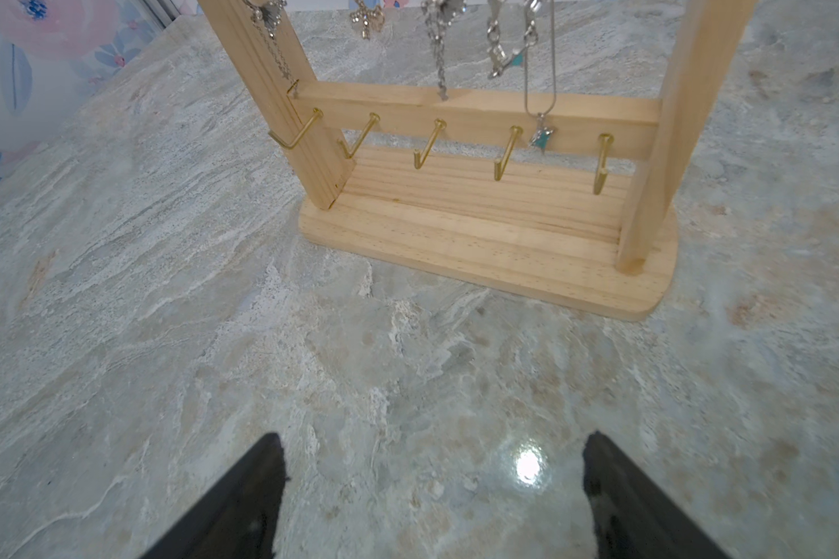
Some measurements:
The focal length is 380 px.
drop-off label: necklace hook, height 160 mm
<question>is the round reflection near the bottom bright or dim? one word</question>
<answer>Bright</answer>
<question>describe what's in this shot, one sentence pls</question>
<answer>A light wooden stand with brass-coloured hooks and some silvery chains hanging on it sits on a grey marbled surface, with two dark gripper tips at the bottom of the frame.</answer>
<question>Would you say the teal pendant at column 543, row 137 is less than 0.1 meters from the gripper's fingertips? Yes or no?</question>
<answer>No</answer>
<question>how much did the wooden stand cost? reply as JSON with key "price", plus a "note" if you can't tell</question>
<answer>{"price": null, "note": "can't tell the price from a photo"}</answer>
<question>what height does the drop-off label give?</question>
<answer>The label gives a height of 160 mm.</answer>
